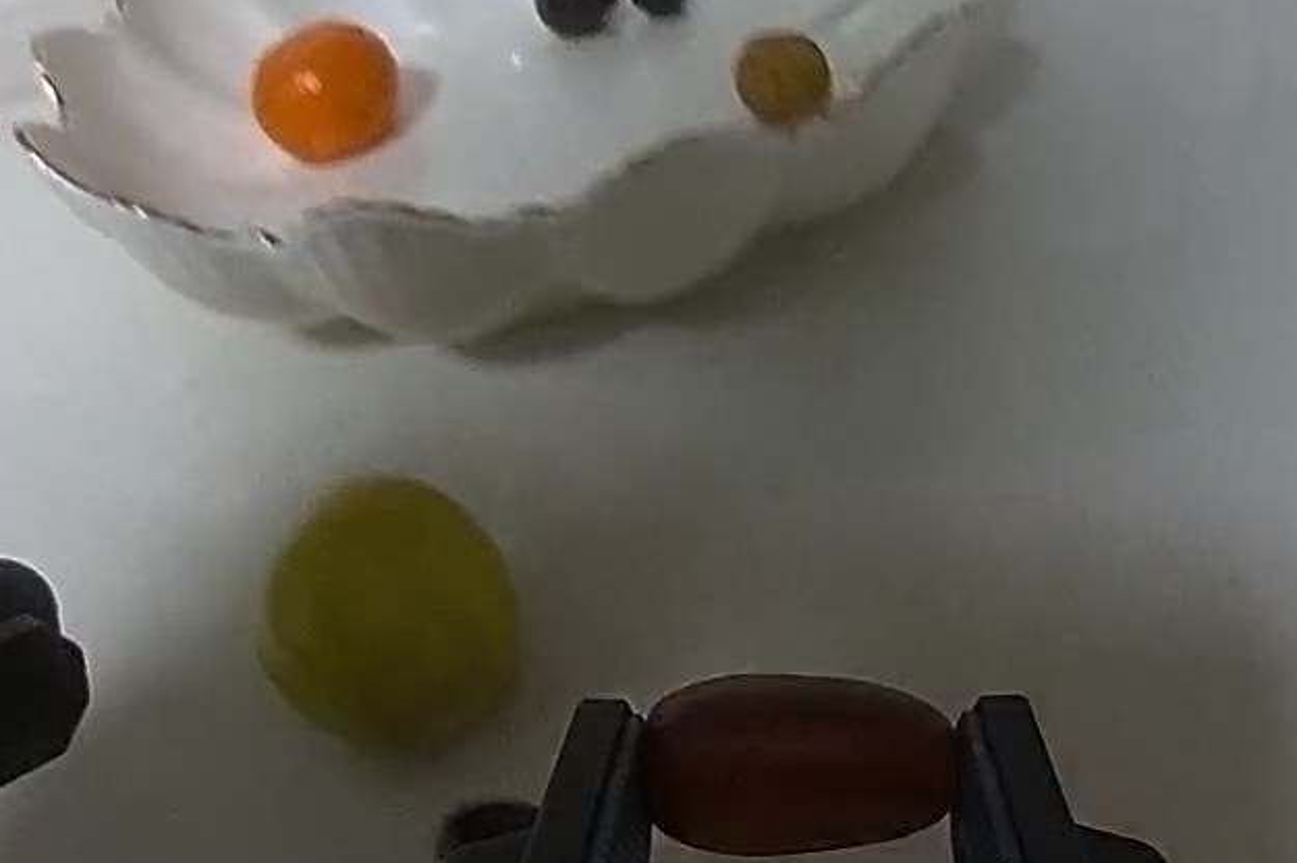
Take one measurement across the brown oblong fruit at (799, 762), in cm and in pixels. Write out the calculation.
Actual span ≈ 1.7 cm
Edge pixels: (799, 675), (799, 855)
Span in the image = 855 − 675 = 180 px
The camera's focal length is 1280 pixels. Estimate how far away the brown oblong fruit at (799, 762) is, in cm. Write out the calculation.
Depth = focal length × actual span ÷ span in the image = 1280 × 1.7 ÷ 180 = 12.1 cm
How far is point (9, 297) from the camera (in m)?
0.342
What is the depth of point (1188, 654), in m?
0.220
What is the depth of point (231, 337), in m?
0.313
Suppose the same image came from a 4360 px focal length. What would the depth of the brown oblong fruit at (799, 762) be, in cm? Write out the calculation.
Depth = focal length × actual span ÷ span in the image = 4360 × 1.7 ÷ 180 = 41.2 cm
